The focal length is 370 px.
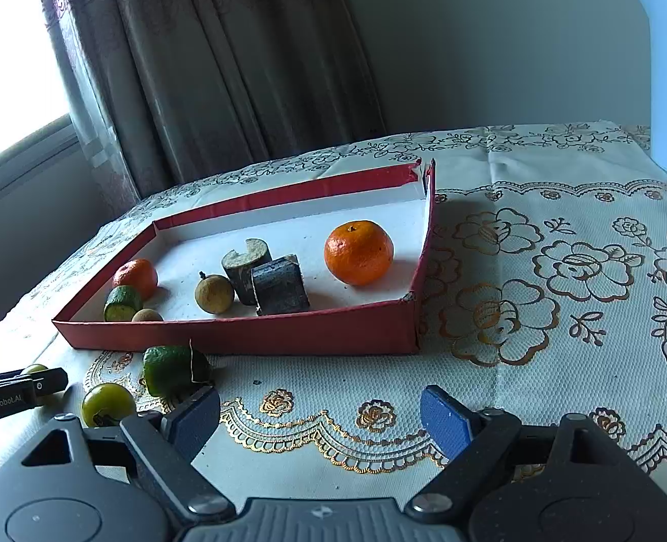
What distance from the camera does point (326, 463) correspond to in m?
0.15

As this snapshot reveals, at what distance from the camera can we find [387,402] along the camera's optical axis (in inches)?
6.56

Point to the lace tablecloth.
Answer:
(553, 318)

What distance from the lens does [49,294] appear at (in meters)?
0.45

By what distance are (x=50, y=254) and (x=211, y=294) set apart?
2.780ft

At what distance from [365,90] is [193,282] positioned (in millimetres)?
1111

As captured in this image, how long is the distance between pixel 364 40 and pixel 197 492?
4.401 feet

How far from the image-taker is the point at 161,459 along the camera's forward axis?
66mm

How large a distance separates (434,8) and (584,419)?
1172 mm

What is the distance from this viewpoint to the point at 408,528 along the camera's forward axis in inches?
1.91

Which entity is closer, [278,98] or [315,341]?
[315,341]

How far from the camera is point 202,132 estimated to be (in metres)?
0.84

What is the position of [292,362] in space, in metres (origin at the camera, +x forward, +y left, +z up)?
(0.207, 0.023, -0.050)

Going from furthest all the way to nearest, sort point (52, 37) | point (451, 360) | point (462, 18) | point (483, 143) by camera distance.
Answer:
point (462, 18)
point (52, 37)
point (483, 143)
point (451, 360)

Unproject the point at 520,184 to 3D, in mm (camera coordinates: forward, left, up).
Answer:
(317, -173, 82)

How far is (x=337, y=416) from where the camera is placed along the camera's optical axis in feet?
0.55

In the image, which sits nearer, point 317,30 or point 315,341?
point 315,341

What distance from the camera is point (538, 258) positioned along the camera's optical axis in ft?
0.73
